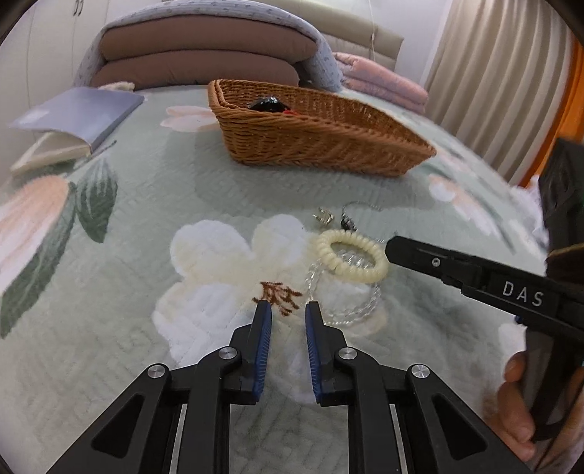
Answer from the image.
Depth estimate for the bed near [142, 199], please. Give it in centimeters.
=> Maybe 16.7 centimeters.
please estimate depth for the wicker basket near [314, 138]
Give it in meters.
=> It's about 0.210 meters away.
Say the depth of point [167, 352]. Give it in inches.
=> Somewhere near 3.8 inches.
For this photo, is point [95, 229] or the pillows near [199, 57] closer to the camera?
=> Point [95, 229] is closer.
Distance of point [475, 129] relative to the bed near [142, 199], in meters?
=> They're about 2.136 meters apart.
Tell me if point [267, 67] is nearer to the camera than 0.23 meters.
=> No
